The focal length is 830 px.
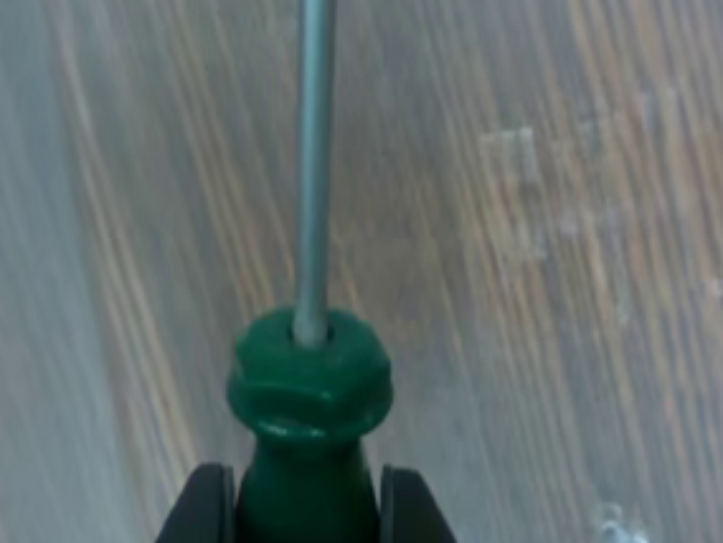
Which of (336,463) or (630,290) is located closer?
(336,463)

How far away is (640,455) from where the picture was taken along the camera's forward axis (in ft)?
0.507

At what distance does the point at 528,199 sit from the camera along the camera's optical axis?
14.3 cm

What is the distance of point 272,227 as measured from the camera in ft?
0.452

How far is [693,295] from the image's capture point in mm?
151

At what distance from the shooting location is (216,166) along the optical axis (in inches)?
5.31

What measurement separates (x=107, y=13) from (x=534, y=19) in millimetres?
71

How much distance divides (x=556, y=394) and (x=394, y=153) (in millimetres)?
52

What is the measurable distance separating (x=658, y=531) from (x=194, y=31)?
12.2 centimetres

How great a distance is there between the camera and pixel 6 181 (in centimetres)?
13.0

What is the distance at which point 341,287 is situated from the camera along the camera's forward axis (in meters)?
0.141

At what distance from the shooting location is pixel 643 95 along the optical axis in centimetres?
14.3

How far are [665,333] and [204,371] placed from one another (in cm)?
8.2

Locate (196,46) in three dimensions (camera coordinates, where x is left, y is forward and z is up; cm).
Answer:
(2.7, 13.1, 3.7)

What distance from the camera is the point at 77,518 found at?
142 mm

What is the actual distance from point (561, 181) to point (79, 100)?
0.270 feet

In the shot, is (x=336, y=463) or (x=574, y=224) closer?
(x=336, y=463)

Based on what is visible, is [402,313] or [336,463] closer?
[336,463]

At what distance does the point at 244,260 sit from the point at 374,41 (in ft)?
0.139

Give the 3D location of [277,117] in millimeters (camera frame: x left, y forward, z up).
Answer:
(14, 135, 26)

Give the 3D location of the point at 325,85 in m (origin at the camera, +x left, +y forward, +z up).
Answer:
(0.006, 0.133, 0.031)
